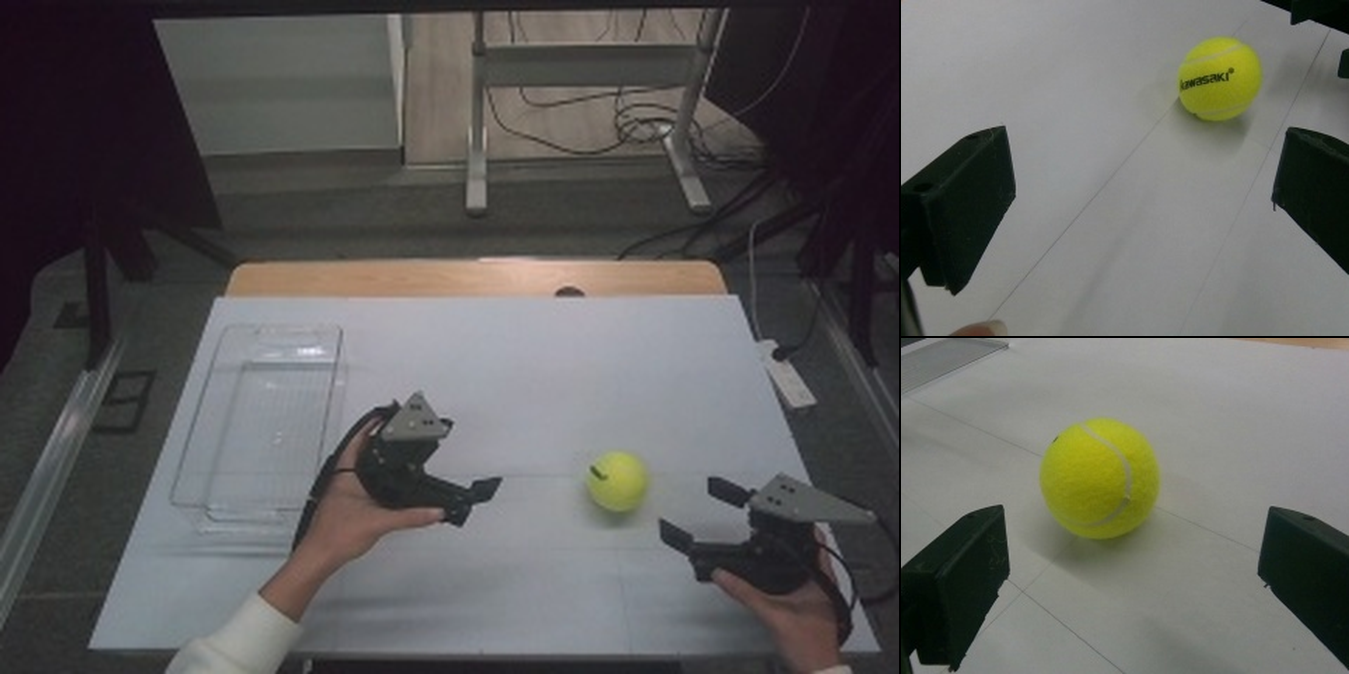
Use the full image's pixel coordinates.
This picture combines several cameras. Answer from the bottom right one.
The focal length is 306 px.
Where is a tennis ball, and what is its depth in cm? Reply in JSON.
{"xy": [1102, 478], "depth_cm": 14.2}
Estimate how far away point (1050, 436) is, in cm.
27.3
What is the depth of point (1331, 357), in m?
0.321
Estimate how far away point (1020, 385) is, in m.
0.357
